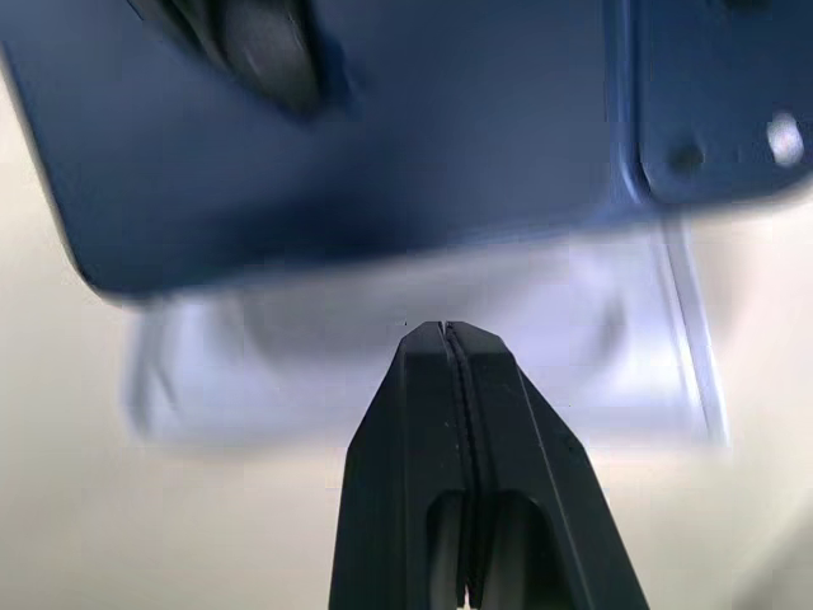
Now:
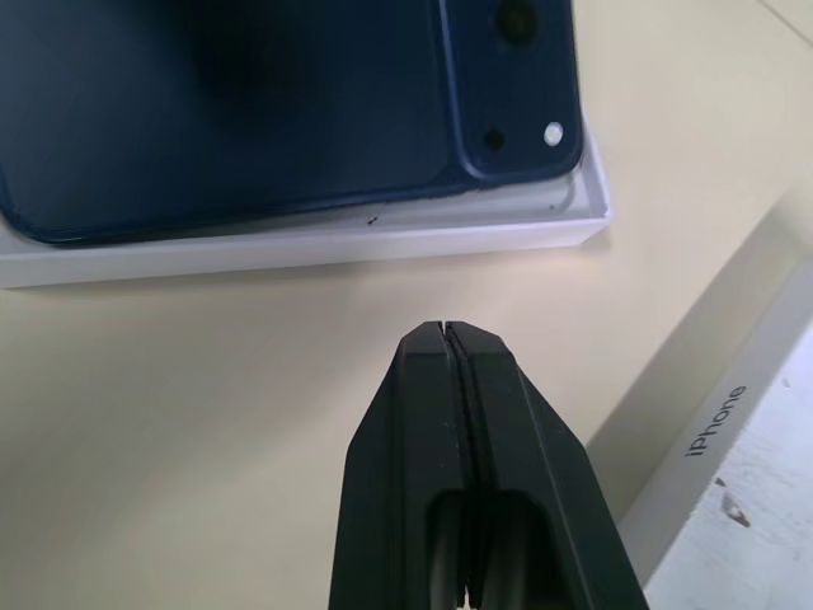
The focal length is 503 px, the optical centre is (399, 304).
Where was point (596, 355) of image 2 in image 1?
[704, 565]
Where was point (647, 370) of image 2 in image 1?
[760, 590]
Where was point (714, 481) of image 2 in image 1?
out of view
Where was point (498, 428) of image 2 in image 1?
on the gripper
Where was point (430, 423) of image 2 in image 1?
on the gripper
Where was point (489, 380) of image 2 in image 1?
on the gripper
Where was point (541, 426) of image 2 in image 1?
on the gripper
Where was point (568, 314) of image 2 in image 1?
[677, 516]
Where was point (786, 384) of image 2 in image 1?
out of view
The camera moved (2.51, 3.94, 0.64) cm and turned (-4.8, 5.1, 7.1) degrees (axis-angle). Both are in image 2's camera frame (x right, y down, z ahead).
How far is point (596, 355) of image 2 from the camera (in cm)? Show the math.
Match in image 1: (704, 565)
Lens distortion: small
Corrected for the turn = (704, 565) rotated by (4.8, -5.1, -7.1) degrees = (661, 469)
Shift in y = 469 − 355 = 114 px
Pixels from centre = 469 − 304 = 165 px
Depth = (focal length × move down − pixels from centre × move ahead) / shift = (503 × 3.94 − 165 × 0.64) / 114 = (1981.82 − 105.6) / 114 = 1876.22 / 114 = 16.5 cm
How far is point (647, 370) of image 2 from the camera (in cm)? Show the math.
Match in image 1: (760, 590)
Lens distortion: small
Corrected for the turn = (760, 590) rotated by (4.8, -5.1, -7.1) degrees = (711, 483)
Shift in y = 483 − 370 = 113 px
Pixels from centre = 483 − 304 = 179 px
Depth = (focal length × move down − pixels from centre × move ahead) / shift = (503 × 3.94 − 179 × 0.64) / 113 = (1981.82 − 114.56) / 113 = 1867.26 / 113 = 16.5 cm
